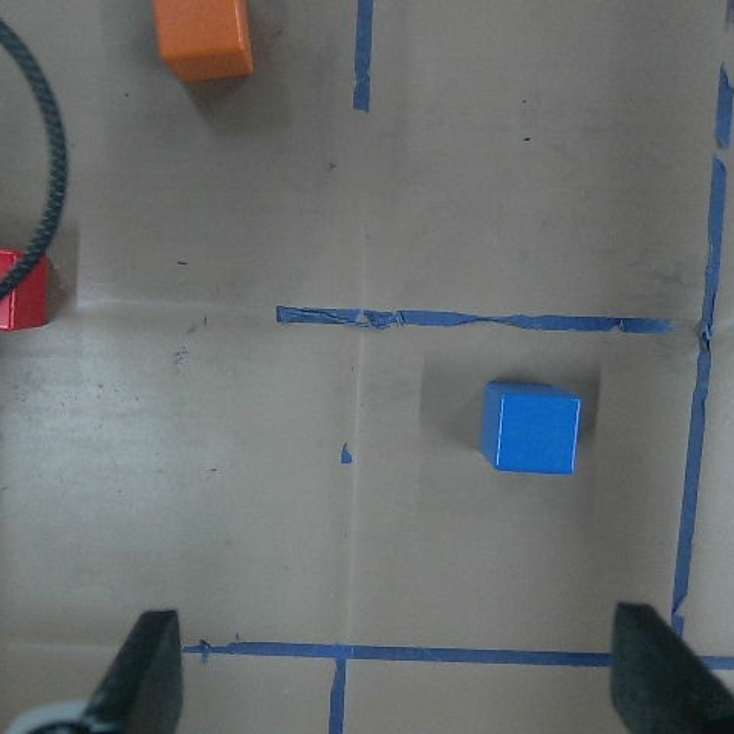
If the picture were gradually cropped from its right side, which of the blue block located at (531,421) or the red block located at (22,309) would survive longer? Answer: The red block.
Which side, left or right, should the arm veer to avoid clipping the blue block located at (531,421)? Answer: Left.
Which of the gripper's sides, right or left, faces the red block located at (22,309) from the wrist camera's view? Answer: Left.
